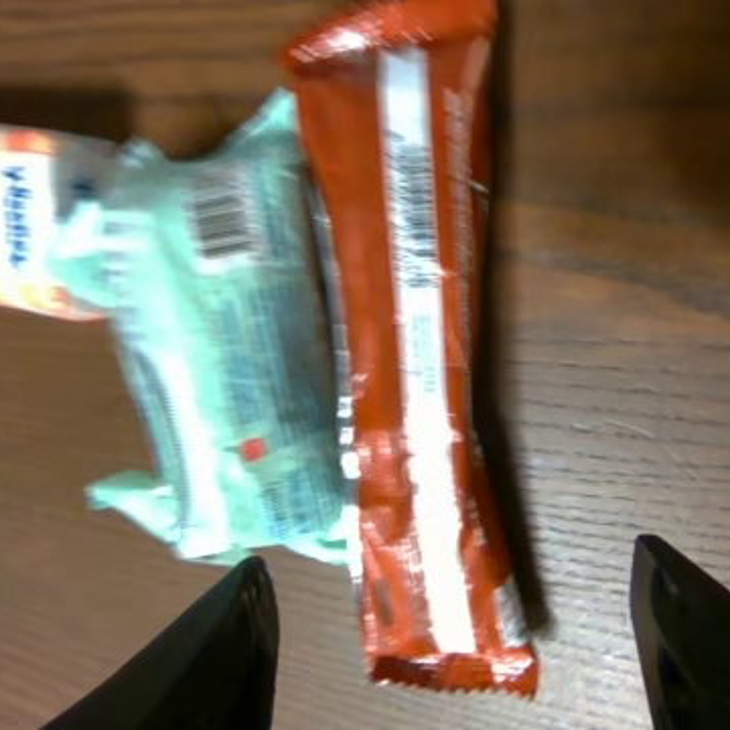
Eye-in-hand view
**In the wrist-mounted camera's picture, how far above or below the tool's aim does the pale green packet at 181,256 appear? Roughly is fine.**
Up: 30 mm

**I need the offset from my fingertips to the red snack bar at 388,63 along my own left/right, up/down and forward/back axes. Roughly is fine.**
Left: 11 mm, then up: 71 mm, then forward: 88 mm

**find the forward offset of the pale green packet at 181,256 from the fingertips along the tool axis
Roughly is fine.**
78 mm

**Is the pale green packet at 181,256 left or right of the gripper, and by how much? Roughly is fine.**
Left: 60 mm

